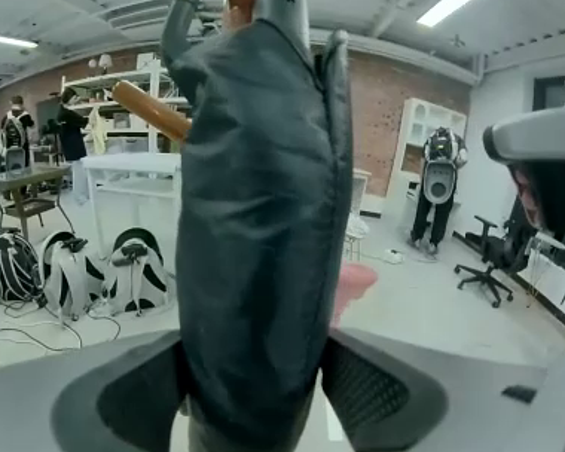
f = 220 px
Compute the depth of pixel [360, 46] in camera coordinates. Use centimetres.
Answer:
251 cm
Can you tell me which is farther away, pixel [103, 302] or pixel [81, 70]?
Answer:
Pixel [81, 70]
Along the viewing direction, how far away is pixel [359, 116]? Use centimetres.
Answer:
311 cm
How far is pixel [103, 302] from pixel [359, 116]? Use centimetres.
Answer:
366 cm
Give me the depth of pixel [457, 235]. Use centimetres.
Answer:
312 cm
